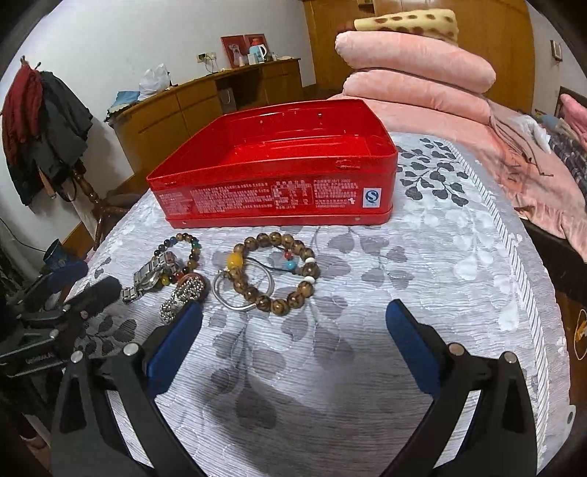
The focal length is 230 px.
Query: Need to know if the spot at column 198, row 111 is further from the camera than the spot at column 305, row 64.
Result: no
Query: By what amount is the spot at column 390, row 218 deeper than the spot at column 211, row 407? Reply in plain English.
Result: I'd say 9.3 centimeters.
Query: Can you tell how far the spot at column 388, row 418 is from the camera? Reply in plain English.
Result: The depth is 8.9 centimeters.
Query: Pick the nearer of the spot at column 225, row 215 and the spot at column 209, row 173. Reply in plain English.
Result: The spot at column 209, row 173 is closer to the camera.
